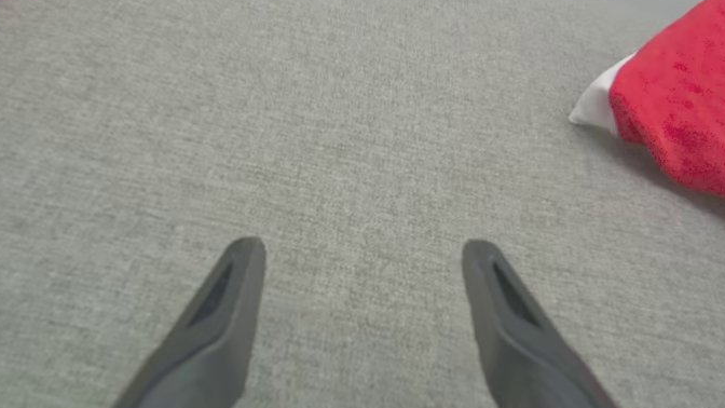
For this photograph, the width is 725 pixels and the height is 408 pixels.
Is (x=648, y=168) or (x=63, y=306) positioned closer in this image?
(x=63, y=306)

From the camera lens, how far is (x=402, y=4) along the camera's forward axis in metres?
0.244

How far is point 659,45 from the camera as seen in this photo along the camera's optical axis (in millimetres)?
187

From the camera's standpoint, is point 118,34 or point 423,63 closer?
point 118,34

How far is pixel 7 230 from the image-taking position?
126mm

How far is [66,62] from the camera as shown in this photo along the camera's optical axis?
6.67 inches

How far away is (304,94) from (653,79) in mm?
120

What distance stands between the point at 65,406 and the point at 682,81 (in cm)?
20.2

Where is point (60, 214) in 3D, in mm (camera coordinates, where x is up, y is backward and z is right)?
(-3, -132, -74)

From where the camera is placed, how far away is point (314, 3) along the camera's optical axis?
227 mm

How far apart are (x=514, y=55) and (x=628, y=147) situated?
64 mm

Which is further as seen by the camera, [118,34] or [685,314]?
[118,34]

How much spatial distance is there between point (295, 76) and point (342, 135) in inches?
1.31

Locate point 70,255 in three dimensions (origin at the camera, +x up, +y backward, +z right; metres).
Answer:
(-0.012, -0.125, -0.068)

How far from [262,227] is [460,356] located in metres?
0.060

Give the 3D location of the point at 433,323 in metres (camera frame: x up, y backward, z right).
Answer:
(-0.030, -0.131, 0.018)

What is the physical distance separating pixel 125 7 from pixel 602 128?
18.4cm

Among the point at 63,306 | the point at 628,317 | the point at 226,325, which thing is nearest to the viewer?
the point at 226,325

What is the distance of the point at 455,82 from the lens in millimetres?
205

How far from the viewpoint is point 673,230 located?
6.71 inches

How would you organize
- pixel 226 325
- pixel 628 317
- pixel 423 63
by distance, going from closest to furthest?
1. pixel 226 325
2. pixel 628 317
3. pixel 423 63

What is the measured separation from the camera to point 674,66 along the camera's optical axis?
18.2cm

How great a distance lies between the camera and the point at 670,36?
188 mm
